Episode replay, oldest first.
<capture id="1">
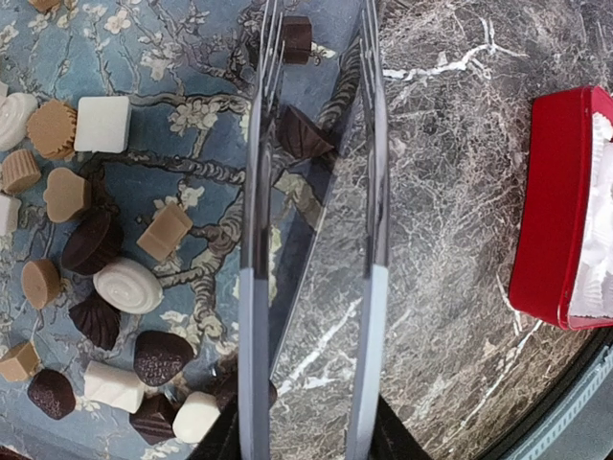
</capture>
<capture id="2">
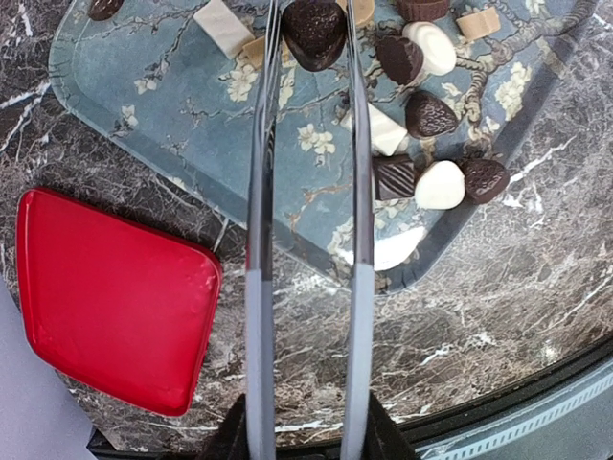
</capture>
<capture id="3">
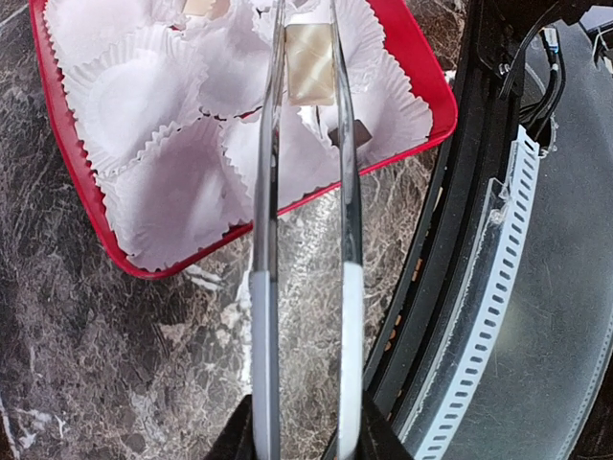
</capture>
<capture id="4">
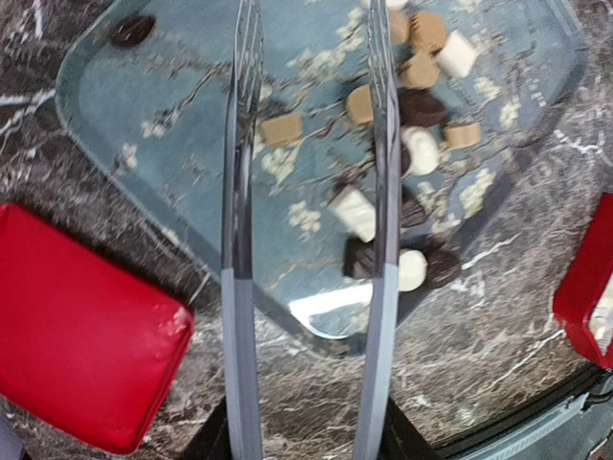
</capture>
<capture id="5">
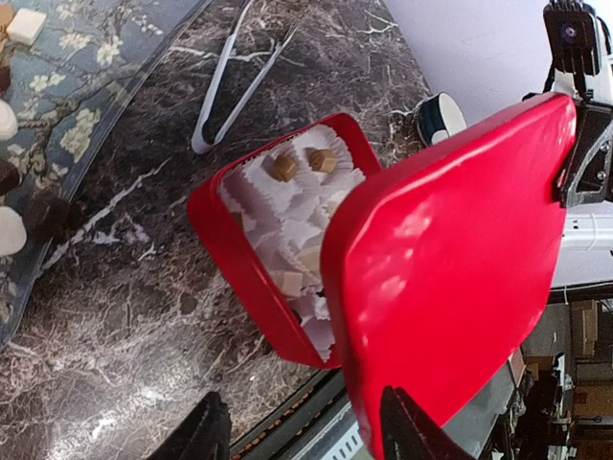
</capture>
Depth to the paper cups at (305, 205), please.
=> 12.5 in.
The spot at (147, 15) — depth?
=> 9.8 in.
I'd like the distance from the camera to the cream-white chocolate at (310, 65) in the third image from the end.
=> 4.5 in.
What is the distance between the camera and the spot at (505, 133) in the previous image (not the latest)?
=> 9.4 in.
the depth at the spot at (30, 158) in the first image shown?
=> 5.0 in.
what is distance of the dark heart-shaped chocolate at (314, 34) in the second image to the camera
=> 4.1 in.
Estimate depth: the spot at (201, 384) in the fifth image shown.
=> 9.4 in.
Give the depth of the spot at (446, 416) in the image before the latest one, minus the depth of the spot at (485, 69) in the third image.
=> 2.4 in.
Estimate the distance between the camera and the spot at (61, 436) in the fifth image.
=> 6.4 in.
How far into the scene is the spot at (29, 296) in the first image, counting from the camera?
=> 5.3 in.
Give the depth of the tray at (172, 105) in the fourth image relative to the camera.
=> 7.5 in.
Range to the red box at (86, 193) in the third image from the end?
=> 4.4 in.
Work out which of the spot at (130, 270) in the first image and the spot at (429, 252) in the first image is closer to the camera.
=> The spot at (130, 270) in the first image.
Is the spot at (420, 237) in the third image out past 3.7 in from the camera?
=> Yes.
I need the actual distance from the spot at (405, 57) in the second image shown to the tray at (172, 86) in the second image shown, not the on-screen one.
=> 5.5 in.
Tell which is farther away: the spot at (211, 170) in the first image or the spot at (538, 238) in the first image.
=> The spot at (538, 238) in the first image.
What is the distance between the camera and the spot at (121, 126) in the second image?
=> 7.3 in.
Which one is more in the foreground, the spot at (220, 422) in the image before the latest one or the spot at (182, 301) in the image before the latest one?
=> The spot at (220, 422) in the image before the latest one.
